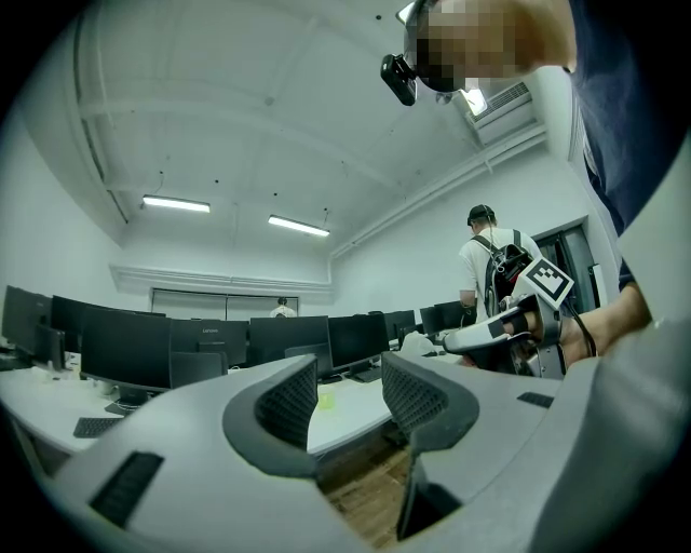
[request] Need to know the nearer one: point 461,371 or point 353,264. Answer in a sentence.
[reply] Point 461,371 is closer.
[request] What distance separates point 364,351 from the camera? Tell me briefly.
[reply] Estimated at 1.04m.
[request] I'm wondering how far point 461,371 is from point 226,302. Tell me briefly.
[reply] Approximately 4.24m.
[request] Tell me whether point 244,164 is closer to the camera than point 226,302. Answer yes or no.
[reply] Yes.
